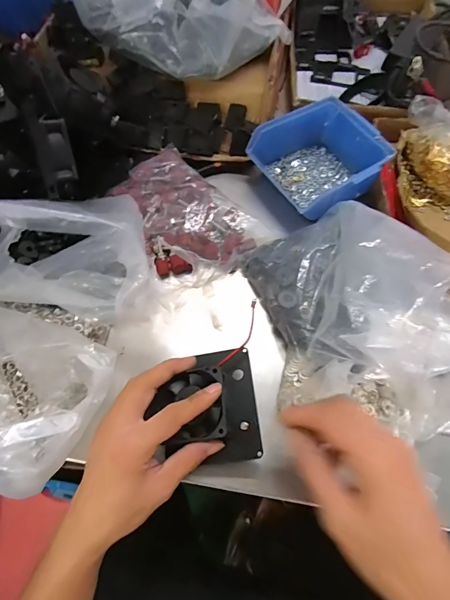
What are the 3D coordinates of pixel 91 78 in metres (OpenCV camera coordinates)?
(-0.153, -0.253, 0.389)

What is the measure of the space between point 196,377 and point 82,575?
171 mm

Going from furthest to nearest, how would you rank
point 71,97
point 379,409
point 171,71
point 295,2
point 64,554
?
1. point 295,2
2. point 171,71
3. point 71,97
4. point 379,409
5. point 64,554

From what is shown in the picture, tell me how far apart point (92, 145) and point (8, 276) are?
0.682 ft

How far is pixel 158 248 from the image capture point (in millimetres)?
394

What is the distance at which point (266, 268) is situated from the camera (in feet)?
1.21

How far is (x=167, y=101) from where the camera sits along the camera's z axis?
44.4 cm

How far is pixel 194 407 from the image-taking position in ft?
0.92

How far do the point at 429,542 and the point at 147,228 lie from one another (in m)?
0.37

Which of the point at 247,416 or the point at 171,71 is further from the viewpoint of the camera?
the point at 171,71

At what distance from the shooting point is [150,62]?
0.42m

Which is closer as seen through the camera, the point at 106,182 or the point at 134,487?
the point at 134,487

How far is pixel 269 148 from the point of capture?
0.44 meters

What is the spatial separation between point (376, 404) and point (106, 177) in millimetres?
404

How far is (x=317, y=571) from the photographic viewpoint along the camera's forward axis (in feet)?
1.70

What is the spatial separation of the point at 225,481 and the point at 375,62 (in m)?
0.66

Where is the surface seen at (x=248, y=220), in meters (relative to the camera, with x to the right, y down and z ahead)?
(0.027, -0.092, 0.395)

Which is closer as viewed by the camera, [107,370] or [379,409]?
[107,370]

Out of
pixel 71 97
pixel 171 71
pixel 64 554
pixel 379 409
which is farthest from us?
pixel 171 71

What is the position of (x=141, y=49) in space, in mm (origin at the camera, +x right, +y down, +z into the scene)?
(-102, -305, 416)

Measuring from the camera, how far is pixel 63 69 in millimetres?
355

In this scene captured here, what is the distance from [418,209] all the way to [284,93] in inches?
11.41

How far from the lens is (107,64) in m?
0.46
